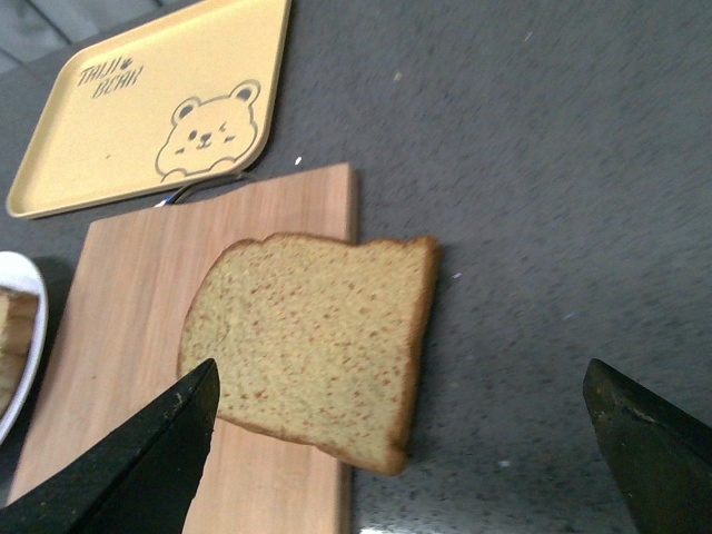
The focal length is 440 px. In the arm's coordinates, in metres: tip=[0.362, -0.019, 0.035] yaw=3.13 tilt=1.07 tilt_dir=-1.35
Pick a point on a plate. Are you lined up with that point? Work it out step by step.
Plate: pixel (20, 275)
Going straight down, the gripper lands at: (478, 445)
Offset right in the image ~ -0.340 m
Offset up in the image ~ 0.132 m
Image right, in the arm's axes = (cos(yaw), sin(yaw)) = (cos(3.13), sin(3.13)) = (-1.000, 0.012)
Image up, in the arm's axes = (-sin(yaw), cos(yaw)) = (-0.012, -1.000)
Move = offset right * image right + offset up * image up = -0.340 * (-1.000, 0.012) + 0.132 * (-0.012, -1.000) = (0.338, -0.136) m
New position = tip + move = (0.362, -0.019) + (0.338, -0.136) = (0.700, -0.155) m
Length of the move = sqrt(0.338**2 + (-0.136)**2) = 0.364 m
Lined up (within 0.02 m)? 0.364 >= 0.02, so no
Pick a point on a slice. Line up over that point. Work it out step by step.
Slice: pixel (309, 323)
Going straight down, the gripper lands at: (478, 445)
Offset right in the image ~ -0.076 m
Offset up in the image ~ 0.058 m
Image right, in the arm's axes = (cos(yaw), sin(yaw)) = (cos(3.13), sin(3.13)) = (-1.000, 0.012)
Image up, in the arm's axes = (-sin(yaw), cos(yaw)) = (-0.012, -1.000)
Move = offset right * image right + offset up * image up = -0.076 * (-1.000, 0.012) + 0.058 * (-0.012, -1.000) = (0.075, -0.059) m
New position = tip + move = (0.362, -0.019) + (0.075, -0.059) = (0.437, -0.078) m
Length of the move = sqrt(0.075**2 + (-0.059)**2) = 0.095 m
Lined up already (within 0.02 m)? 0.095 >= 0.02, so no
